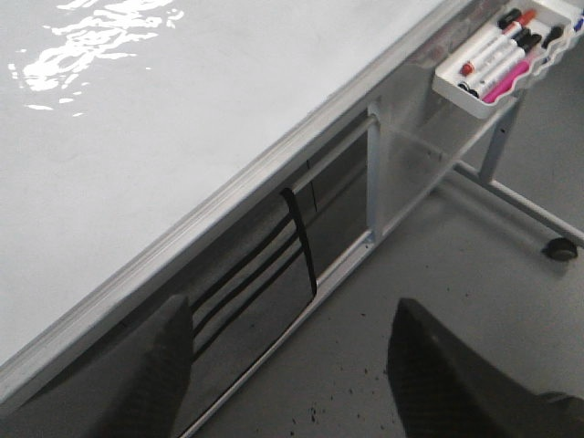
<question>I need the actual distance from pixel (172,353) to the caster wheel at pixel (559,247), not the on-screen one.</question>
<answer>50.0 inches.</answer>
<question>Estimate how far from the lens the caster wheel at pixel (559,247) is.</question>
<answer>45.3 inches.</answer>
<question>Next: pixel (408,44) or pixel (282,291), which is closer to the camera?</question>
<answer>Pixel (408,44).</answer>
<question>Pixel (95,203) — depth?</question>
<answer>11.7 inches.</answer>
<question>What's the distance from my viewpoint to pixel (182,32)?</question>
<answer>12.0 inches.</answer>
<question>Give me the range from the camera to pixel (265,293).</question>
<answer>21.7 inches.</answer>
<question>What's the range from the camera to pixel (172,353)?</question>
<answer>3.7 inches.</answer>
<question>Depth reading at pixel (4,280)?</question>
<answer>10.9 inches.</answer>
